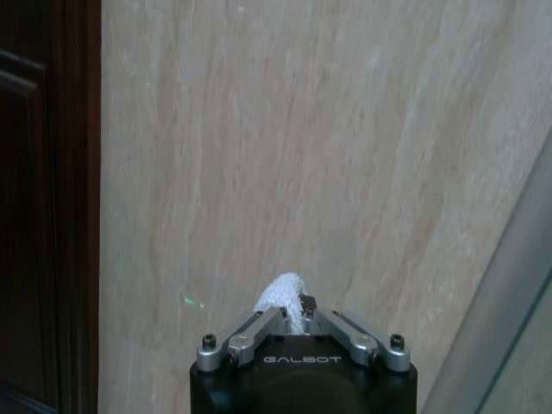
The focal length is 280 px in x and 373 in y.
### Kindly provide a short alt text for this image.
A robotic gripper with white fabric-like material at its jaws before a pale, streaked surface.

### Along the viewing direction, how far away is point (109, 184)? In meters, please.
0.375

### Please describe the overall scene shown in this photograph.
A black and silver robotic gripper extends from the bottom of the view in front of a pale beige surface with faint streaks. Dark brown paneled wood stands along the left edge, and a grey diagonal bar crosses the lower right corner. A piece of white, textured, cloth-like material is visible at the gripper's jaws.

### Quick one: depth of the white tuft at (285, 297)? In meters, please.
0.184

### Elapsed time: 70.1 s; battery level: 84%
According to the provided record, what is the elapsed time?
70.1 s

### How far does the white tuft at (285, 297) sit from point (439, 232)? In meters, please.
0.213

### Of point (21, 299) and point (489, 174), which one is farther from the camera?
point (21, 299)

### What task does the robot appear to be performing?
Apparently holding a soft white material

